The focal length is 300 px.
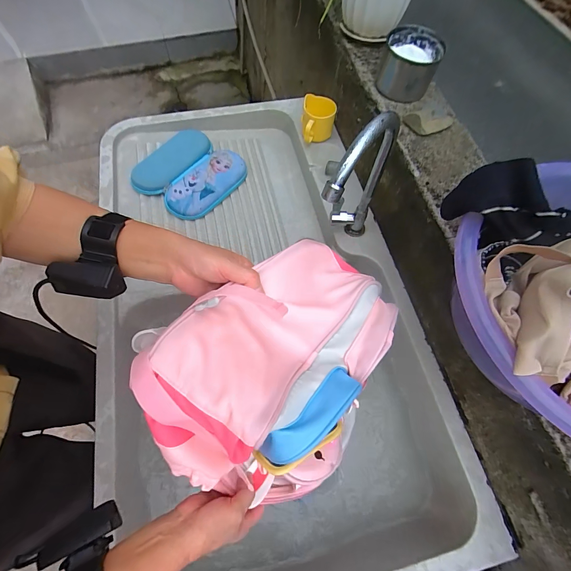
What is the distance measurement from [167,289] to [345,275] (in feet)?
1.132

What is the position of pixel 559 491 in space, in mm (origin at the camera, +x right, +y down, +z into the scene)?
(312, 234, 341)

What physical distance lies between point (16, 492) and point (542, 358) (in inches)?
27.33

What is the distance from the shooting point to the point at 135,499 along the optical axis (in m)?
0.496

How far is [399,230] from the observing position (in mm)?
589

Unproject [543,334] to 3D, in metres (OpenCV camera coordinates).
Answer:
(0.206, 0.039, 0.238)

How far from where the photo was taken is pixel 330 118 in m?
0.689

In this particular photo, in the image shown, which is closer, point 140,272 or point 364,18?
point 140,272

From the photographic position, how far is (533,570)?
15.87 inches

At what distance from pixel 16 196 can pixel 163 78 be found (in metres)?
1.965

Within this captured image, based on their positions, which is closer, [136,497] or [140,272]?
[140,272]

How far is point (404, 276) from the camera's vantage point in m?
0.593

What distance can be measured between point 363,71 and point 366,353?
0.577 metres

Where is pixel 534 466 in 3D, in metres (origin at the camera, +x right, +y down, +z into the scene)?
(0.308, 0.224, 0.370)

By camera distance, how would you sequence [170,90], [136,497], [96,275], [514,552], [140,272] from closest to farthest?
1. [96,275]
2. [140,272]
3. [514,552]
4. [136,497]
5. [170,90]

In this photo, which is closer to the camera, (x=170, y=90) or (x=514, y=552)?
(x=514, y=552)

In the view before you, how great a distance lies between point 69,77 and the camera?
67.18 inches

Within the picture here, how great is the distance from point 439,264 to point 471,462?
1.017 feet

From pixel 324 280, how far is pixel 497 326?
0.197 meters

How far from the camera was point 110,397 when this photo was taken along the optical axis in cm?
48.0

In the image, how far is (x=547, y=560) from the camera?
14.86 inches

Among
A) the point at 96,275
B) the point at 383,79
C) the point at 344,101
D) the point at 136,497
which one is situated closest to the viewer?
the point at 96,275

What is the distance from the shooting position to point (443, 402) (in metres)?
0.501
